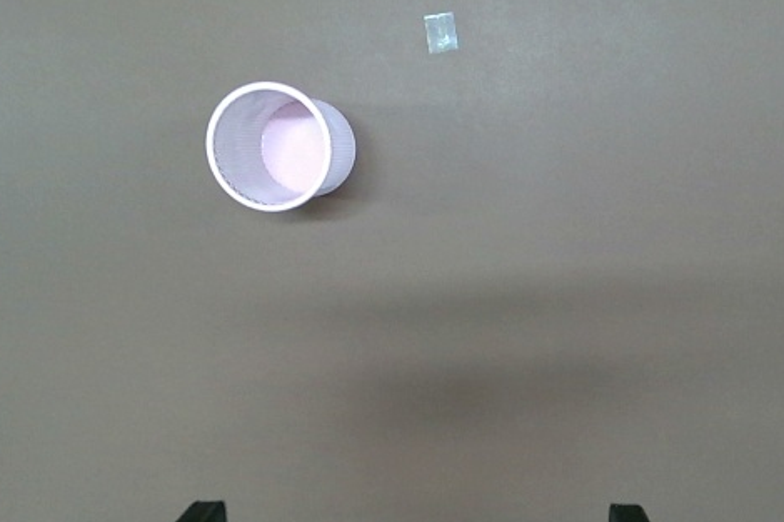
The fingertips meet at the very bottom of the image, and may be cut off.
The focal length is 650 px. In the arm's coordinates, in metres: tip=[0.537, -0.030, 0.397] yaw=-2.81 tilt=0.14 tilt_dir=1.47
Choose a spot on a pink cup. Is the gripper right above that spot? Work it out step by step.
Pink cup: pixel (276, 147)
Spot straight below the gripper: (475, 247)
Gap right in the image ≈ -0.164 m
Gap up in the image ≈ 0.089 m
Image right, in the arm's axes = (cos(yaw), sin(yaw)) = (cos(-2.81), sin(-2.81)) = (-0.946, -0.326)
Image up, in the arm's axes = (-sin(yaw), cos(yaw)) = (0.326, -0.946)
Move = gap right × image right + gap up × image up = -0.164 × (-0.946, -0.326) + 0.089 × (0.326, -0.946) = (0.184, -0.031) m
Goal = tip + move = (0.537, -0.030) + (0.184, -0.031) = (0.721, -0.061) m
Distance to move = √(0.184² + (-0.031)²) = 0.187 m
Lined up (within 0.02 m)? 0.187 ≥ 0.02, so no
